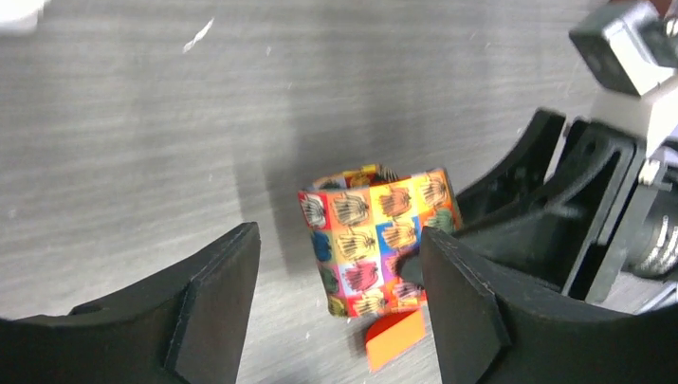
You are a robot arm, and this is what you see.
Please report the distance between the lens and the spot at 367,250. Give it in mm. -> 217 mm.
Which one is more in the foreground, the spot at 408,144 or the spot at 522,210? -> The spot at 522,210.
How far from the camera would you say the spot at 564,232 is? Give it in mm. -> 201 mm.
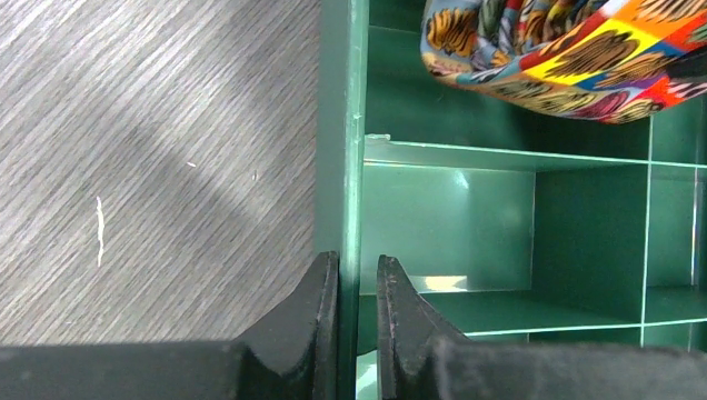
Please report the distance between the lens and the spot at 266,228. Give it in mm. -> 201 mm.
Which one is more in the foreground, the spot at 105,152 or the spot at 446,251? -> The spot at 105,152.
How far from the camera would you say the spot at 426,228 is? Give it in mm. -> 217 mm.
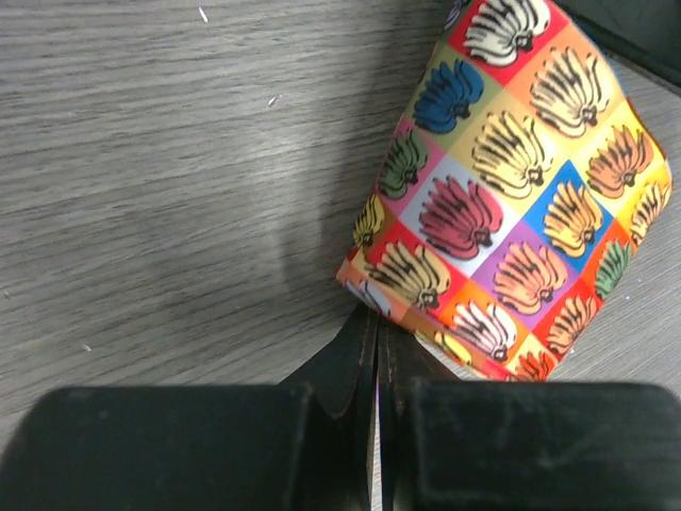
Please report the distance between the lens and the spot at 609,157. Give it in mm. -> 105 mm.
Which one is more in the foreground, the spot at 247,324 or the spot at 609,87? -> The spot at 609,87.
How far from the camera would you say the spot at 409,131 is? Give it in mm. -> 113 mm.
